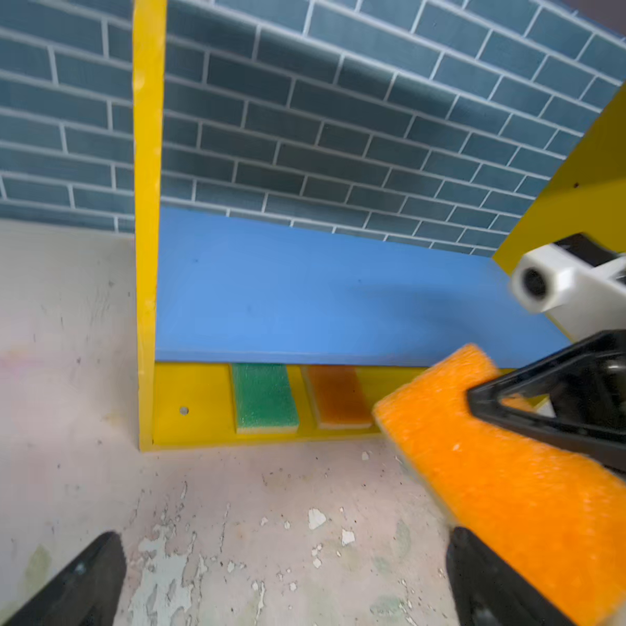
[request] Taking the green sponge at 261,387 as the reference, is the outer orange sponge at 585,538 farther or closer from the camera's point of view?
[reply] closer
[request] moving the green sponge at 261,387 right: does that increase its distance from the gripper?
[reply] no
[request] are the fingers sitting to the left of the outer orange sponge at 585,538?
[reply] yes
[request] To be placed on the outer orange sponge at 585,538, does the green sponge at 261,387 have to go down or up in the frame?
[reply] down
